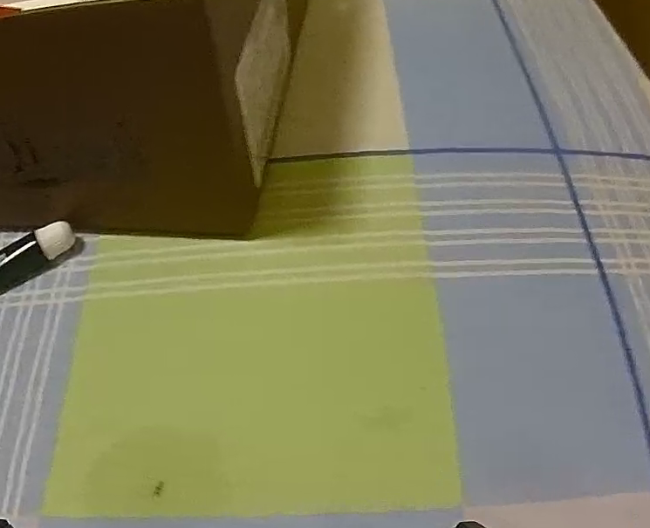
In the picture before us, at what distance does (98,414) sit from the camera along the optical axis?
0.758 ft

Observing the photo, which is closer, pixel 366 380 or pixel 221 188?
pixel 366 380

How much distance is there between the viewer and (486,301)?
25.8 centimetres

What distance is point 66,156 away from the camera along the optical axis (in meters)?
0.25

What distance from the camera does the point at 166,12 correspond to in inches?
7.72

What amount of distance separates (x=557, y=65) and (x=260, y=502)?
30.1 cm

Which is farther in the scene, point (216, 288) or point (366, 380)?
point (216, 288)

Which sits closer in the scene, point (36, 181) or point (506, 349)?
point (506, 349)

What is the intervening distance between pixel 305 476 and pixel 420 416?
1.82 inches

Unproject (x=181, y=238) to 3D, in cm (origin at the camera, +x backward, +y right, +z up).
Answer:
(-28.7, -6.3, 1.2)

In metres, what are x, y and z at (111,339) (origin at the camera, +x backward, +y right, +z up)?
(-0.253, -0.086, -0.030)

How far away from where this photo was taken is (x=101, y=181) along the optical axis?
10.37 inches

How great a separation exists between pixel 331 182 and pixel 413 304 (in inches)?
3.02

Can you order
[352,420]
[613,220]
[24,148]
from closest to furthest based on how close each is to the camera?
[352,420] → [24,148] → [613,220]

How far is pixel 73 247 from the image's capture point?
289 millimetres

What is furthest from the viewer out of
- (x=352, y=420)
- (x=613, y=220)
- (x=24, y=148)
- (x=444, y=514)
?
(x=613, y=220)

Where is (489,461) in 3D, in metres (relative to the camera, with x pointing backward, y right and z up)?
(-0.215, 0.059, -0.066)

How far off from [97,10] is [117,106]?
4.3 centimetres

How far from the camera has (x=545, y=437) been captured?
22.0 cm

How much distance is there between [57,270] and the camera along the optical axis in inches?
11.02

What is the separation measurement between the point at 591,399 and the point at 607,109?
185mm

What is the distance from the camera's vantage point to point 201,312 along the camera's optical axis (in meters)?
0.26

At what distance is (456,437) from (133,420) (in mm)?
118
